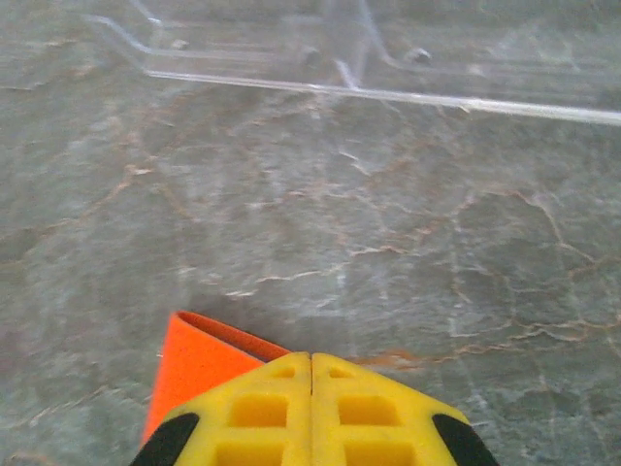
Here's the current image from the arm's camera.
How far back from the lens is the spot at pixel column 313, row 189 (centimeters)? 12.4
Measure the spot at pixel column 364, row 246 to the spot at pixel column 314, row 364, straight line. In centimeters, please. 4.3
For this image, determine the depth of the spot at pixel column 534, row 203. In centimeters, please. 9.7
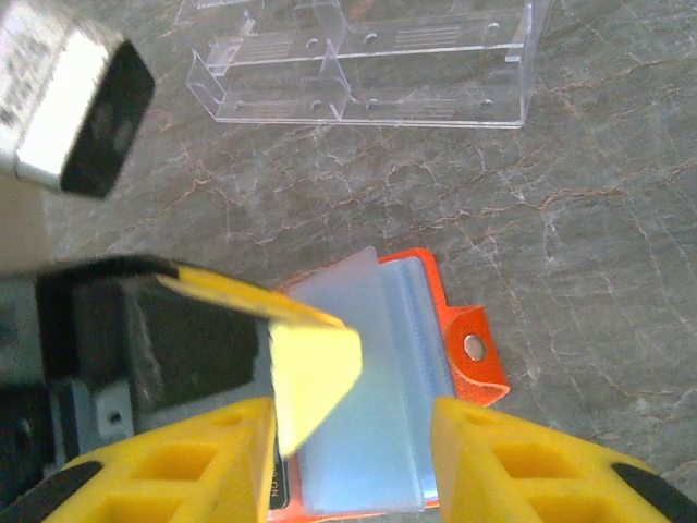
How far back from the lens is the spot at pixel column 151, row 224 (centimeters)? 27.8
Measure the spot at pixel column 136, row 45 to the spot at pixel column 594, row 293, straight line. In centimeters, please. 39.7
For this image, determine the depth of the spot at pixel column 416, row 508. In centimeters, please. 14.8
